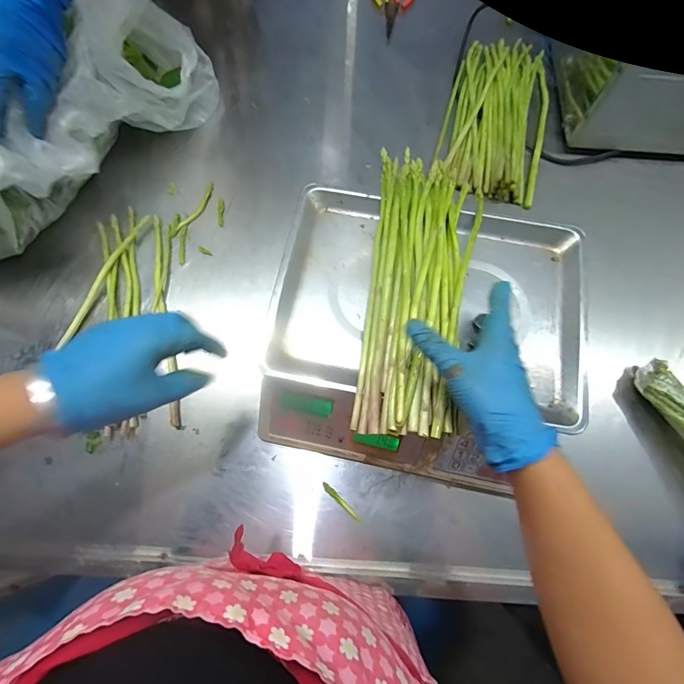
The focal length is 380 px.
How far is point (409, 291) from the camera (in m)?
0.380
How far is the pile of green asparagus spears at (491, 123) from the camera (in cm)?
62.5
